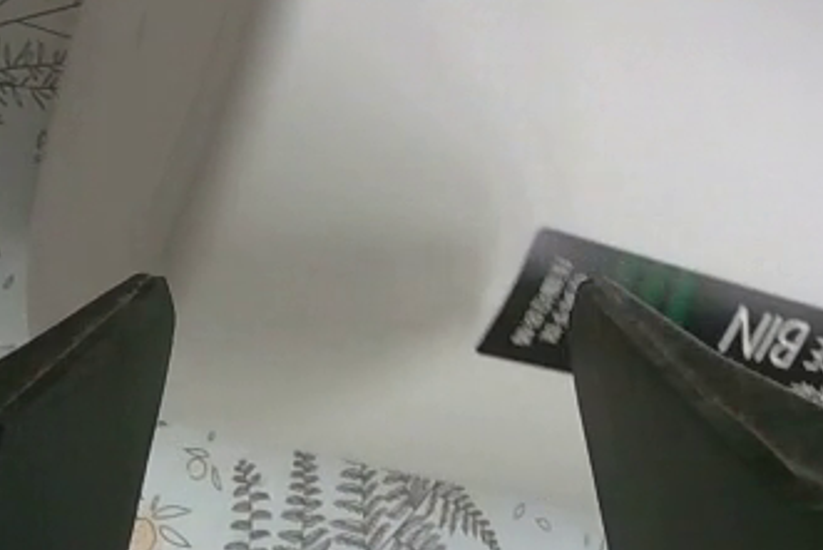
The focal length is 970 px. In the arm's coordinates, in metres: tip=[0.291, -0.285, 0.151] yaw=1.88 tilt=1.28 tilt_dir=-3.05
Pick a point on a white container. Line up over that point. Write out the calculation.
White container: pixel (421, 13)
Spot straight below the gripper: (334, 305)
Error right in the picture ≈ -0.003 m
Error up in the picture ≈ 0.039 m
Picture right, in the arm's axes = (cos(yaw), sin(yaw)) = (cos(1.88), sin(1.88)) = (-0.304, 0.953)
Picture up, in the arm's axes = (-sin(yaw), cos(yaw)) = (-0.953, -0.304)
Move = error right * picture right + error up * picture up = -0.003 * (-0.304, 0.953) + 0.039 * (-0.953, -0.304) = (-0.036, -0.015) m
Goal = tip + move = (0.291, -0.285) + (-0.036, -0.015) = (0.255, -0.300) m
Distance to move = sqrt((-0.036)^2 + (-0.015)^2) = 0.039 m
Already lined up (within 0.02 m)? 0.039 >= 0.02, so no
